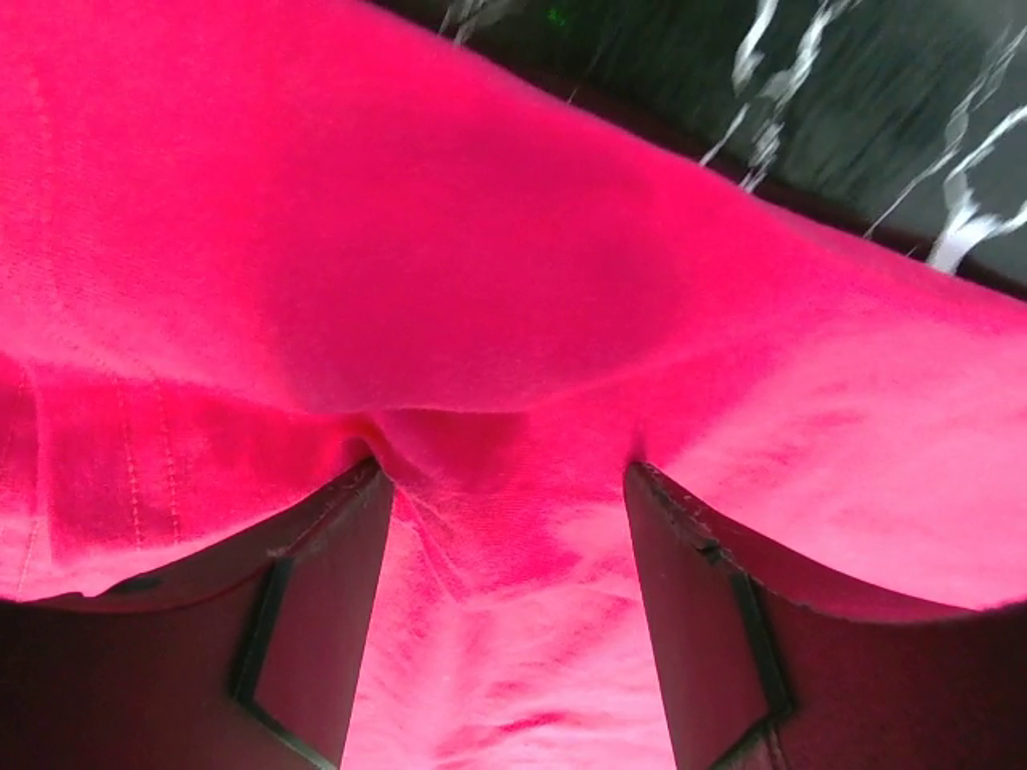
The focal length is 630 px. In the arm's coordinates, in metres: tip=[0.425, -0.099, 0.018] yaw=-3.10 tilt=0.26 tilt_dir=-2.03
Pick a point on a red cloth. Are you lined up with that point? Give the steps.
Red cloth: at (305, 241)
Spot straight below the gripper: (507, 471)
Gap right in the image ≈ -0.037 m
Gap up in the image ≈ 0.059 m
Image right, in the arm's axes = (cos(yaw), sin(yaw)) = (cos(-3.10), sin(-3.10)) = (-0.999, -0.042)
Image up, in the arm's axes = (-sin(yaw), cos(yaw)) = (0.042, -0.999)
Move = gap right · image right + gap up · image up = -0.037 · (-0.999, -0.042) + 0.059 · (0.042, -0.999) = (0.039, -0.057) m
Goal = tip + move = (0.425, -0.099) + (0.039, -0.057) = (0.464, -0.156) m
Distance to move = √(0.039² + (-0.057)²) = 0.069 m
Lined up (within 0.02 m)? 0.069 ≥ 0.02, so no
